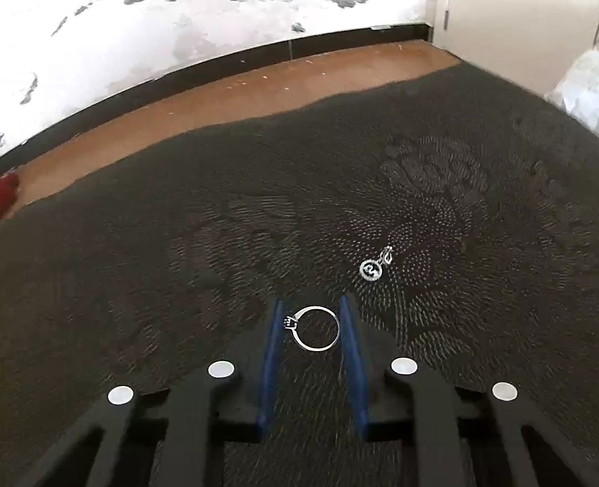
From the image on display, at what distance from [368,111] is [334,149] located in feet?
0.224

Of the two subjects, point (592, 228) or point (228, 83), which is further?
point (228, 83)

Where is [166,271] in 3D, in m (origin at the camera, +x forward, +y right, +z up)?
(0.202, -0.086, -0.019)

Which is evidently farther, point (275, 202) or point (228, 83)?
point (228, 83)

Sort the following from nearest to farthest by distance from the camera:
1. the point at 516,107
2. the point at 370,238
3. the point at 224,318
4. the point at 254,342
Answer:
the point at 254,342, the point at 224,318, the point at 370,238, the point at 516,107

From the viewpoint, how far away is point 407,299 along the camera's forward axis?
17.9 centimetres

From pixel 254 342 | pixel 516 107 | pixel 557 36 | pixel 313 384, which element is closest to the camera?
pixel 254 342

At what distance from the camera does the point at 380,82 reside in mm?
1187

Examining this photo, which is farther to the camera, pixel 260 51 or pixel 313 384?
pixel 260 51

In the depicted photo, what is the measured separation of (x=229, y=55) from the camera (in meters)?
1.217

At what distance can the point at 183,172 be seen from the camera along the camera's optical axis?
0.258m

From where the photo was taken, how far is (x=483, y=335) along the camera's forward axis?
16.0 cm

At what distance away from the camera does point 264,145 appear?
0.269 m

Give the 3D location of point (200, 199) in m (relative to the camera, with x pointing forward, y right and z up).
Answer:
(0.237, -0.074, 0.032)

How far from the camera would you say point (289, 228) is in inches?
8.46

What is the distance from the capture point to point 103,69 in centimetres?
102.8

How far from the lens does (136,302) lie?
189 millimetres

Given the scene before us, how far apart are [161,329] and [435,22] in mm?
1835

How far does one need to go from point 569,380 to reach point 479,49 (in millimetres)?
1601

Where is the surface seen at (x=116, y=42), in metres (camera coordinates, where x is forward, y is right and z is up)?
(0.975, -0.729, 0.775)

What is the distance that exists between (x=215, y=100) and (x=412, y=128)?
1106 mm

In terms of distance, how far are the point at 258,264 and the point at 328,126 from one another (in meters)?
0.150

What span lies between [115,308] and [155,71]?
4.282ft
